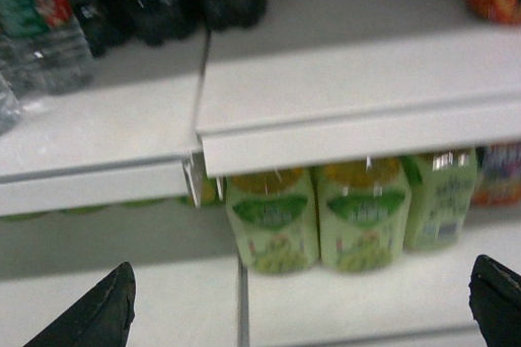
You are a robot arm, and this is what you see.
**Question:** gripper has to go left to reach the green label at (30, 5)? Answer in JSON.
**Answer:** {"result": true}

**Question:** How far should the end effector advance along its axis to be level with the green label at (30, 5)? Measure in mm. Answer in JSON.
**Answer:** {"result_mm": 285}

